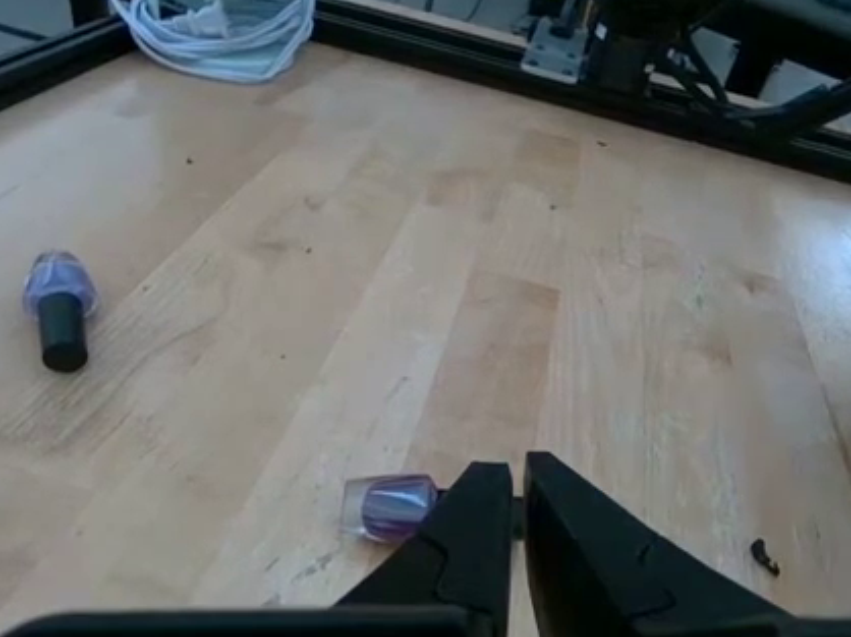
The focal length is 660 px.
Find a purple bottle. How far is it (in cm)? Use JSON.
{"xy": [391, 501], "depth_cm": 22.0}
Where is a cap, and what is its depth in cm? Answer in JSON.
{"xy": [62, 312], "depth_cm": 25.5}
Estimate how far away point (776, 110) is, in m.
0.559
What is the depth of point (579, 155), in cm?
50.1
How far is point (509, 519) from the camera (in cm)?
7.9
